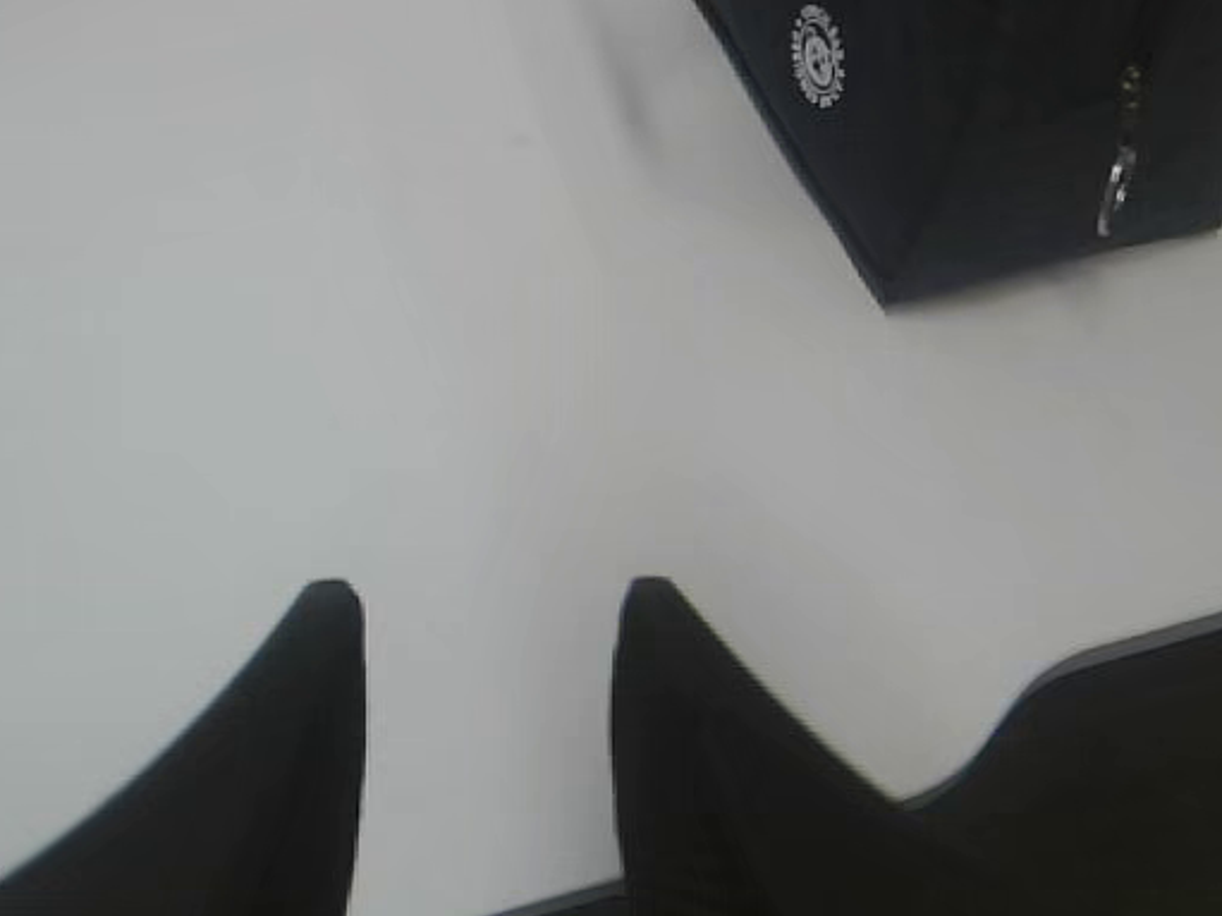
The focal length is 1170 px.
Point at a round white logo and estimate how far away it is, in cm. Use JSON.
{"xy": [816, 51], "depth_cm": 42.0}
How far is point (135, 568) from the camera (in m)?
0.415
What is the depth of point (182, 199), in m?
0.517
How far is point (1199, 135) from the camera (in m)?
0.375
